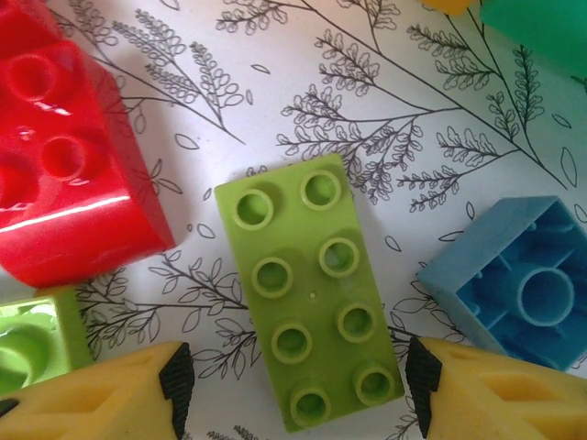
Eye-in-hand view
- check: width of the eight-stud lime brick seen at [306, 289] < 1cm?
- No.
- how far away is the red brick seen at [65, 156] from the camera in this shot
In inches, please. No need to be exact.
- 3in.
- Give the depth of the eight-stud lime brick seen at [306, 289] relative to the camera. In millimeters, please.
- 86mm.
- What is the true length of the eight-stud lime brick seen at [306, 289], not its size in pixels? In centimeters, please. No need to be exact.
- 6cm.
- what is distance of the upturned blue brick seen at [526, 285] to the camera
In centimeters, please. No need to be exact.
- 8cm.
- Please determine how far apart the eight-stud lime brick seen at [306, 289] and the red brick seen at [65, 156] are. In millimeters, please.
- 59mm.
